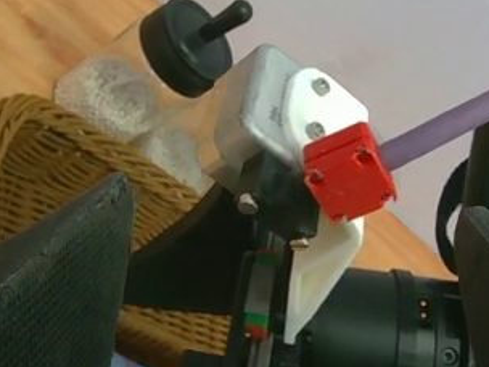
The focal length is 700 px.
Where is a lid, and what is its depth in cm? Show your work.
Position in the image: (184, 42)
Opposite edges: (194, 97), (196, 4)
Size in the image = √((196 - 194)² + (97 - 4)²) = 93 px
True size ≈ 6.2 cm
Distance = focal length × true size / size in the image = 700 × 6.2 / 93 = 46.7 cm
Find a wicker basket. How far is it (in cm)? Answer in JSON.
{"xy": [37, 156], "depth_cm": 39.9}
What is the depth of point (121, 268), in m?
0.13
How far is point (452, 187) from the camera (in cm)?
26.4
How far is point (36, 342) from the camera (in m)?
0.09
